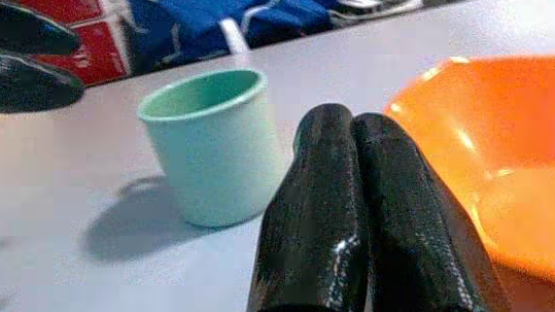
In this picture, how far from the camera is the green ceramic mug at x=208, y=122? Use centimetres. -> About 23.2 cm from the camera.
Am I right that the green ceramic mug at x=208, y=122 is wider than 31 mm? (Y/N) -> Y.
